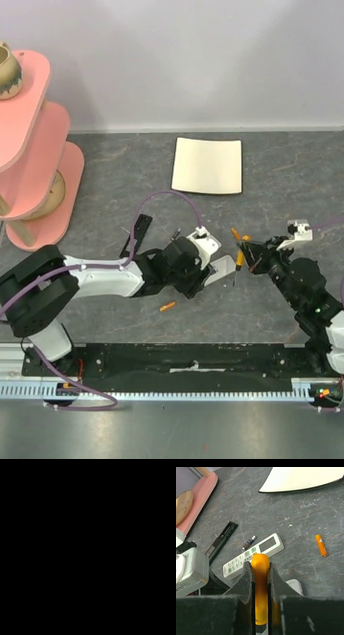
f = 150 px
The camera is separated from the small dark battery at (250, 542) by 14 in.
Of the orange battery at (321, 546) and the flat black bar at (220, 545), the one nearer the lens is the orange battery.
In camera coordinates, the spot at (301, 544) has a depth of 11 in.
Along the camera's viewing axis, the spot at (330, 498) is 12 in out.
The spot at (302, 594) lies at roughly 10 in from the camera.
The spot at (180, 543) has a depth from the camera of 7 in.
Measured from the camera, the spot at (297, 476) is 14 in away.
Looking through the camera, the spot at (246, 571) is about 5 in away.
